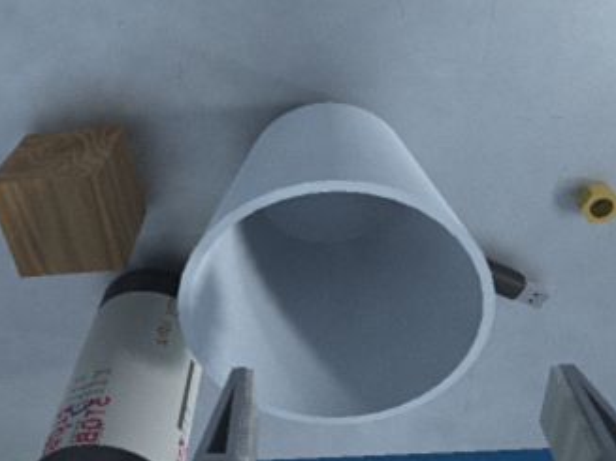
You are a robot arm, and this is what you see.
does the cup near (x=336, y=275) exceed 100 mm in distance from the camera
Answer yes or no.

yes

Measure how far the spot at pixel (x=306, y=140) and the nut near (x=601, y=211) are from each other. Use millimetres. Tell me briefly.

The distance is about 128 mm.

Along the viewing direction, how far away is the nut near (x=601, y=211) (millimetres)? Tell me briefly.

It's 257 mm away.

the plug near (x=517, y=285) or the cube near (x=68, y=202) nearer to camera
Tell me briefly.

The cube, I think.

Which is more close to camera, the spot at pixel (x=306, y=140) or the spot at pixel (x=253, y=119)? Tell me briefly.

Looks like the spot at pixel (x=306, y=140).

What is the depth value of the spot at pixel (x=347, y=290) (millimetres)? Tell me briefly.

That's 245 mm.

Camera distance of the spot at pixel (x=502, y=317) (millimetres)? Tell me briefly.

The spot at pixel (x=502, y=317) sits about 290 mm away.

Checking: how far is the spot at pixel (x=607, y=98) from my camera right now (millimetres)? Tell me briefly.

It's about 235 mm away.

